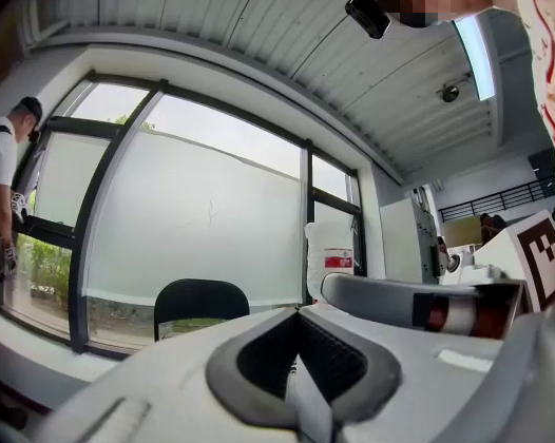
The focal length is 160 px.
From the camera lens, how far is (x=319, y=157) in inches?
73.62

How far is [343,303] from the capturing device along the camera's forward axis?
0.104 m

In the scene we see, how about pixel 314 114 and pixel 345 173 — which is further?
pixel 345 173

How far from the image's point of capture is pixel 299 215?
59.84 inches

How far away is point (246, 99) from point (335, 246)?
5.070 feet

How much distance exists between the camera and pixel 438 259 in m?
1.339

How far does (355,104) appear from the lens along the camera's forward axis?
1482 mm

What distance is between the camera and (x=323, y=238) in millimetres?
780

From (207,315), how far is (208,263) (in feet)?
1.492

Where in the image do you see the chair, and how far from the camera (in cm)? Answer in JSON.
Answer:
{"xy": [203, 301], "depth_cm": 65.8}

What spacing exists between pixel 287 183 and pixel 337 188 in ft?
2.628

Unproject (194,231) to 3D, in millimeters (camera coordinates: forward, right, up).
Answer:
(1057, -575, -65)

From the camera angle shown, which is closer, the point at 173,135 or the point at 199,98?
the point at 173,135

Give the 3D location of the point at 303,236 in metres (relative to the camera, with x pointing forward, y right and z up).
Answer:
(1.432, 0.235, -0.140)

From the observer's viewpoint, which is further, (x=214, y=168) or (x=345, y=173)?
(x=345, y=173)

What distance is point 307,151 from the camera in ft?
5.531

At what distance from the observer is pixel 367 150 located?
1.861 meters

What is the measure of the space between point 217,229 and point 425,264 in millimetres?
2012
